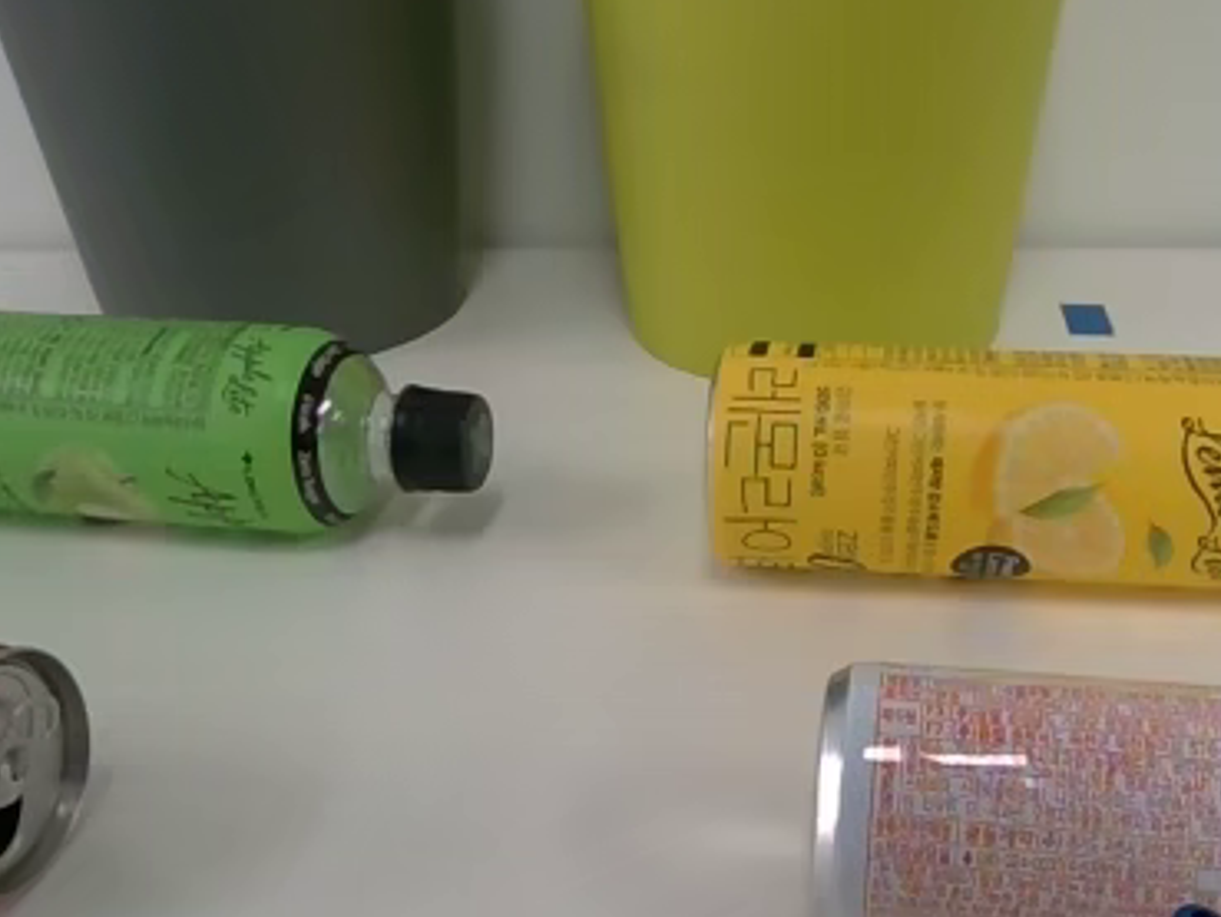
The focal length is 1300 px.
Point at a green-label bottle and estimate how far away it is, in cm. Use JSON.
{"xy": [272, 428], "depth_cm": 37.1}
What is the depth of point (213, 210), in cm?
49.0
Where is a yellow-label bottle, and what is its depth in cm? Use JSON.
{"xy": [825, 458], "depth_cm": 34.5}
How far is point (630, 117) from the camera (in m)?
0.476
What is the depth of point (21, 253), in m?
0.677
